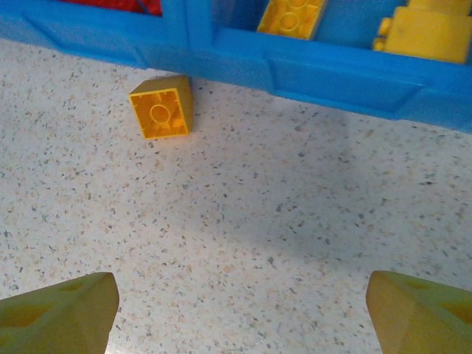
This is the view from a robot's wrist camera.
sideways offset of the yellow brick seen at column 296, row 18 from fingertips (centimeters; positive means right): 3
tip-to-yellow lego seen at column 161, row 101 offset (centimeters; positive means right and up and forward): [-5, 4, 11]
the yellow brick seen at column 296, row 18 distance along gripper axis (centimeters): 13
